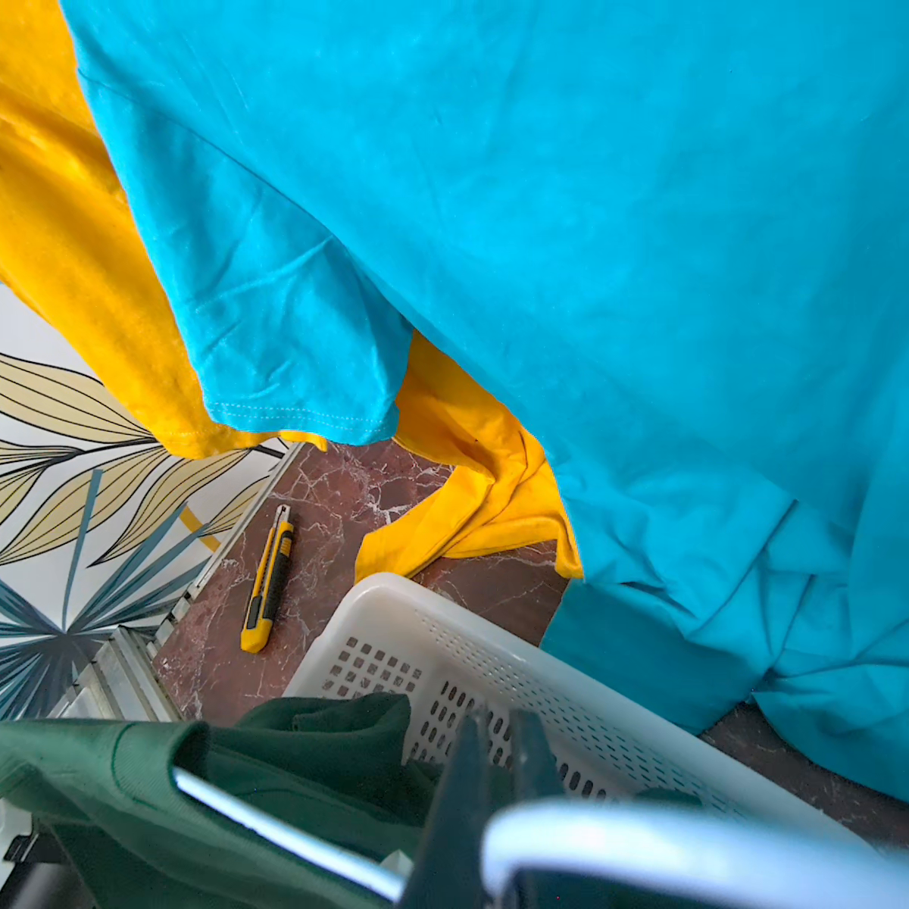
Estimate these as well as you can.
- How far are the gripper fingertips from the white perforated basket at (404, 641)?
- 13 in
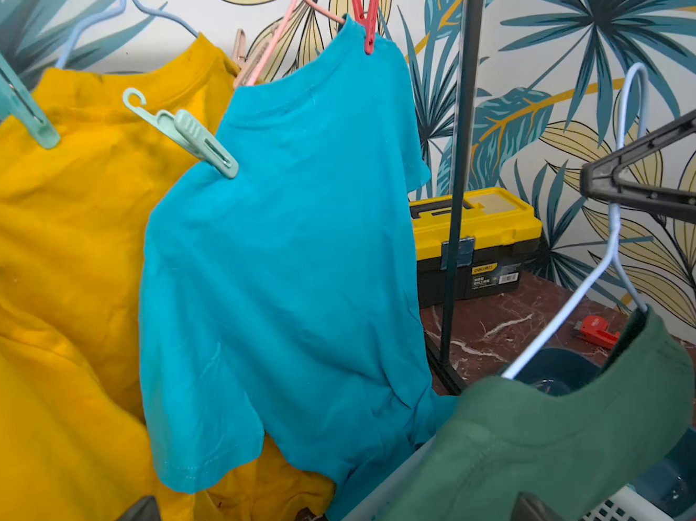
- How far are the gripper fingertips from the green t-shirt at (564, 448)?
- 6 in
